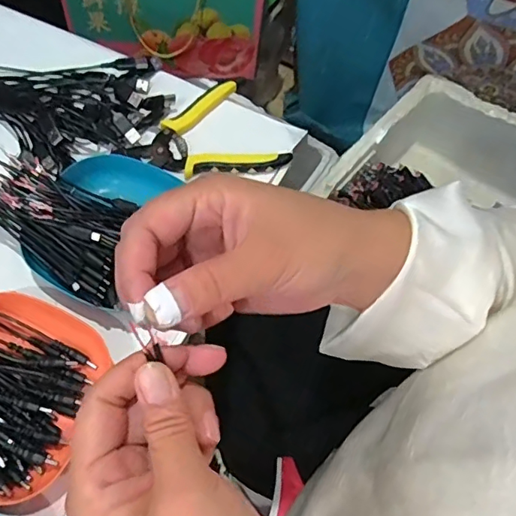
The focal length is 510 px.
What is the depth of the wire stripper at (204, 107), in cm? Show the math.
Edge pixels: (134, 158), (232, 80)
Real span ≈ 12.3 cm
Span in the image = √((232 − 134)² + (158 − 80)²) = 125 px
Distance = focal length × real span ÷ span in the image = 510 × 12.3 ÷ 125 = 50.2 cm
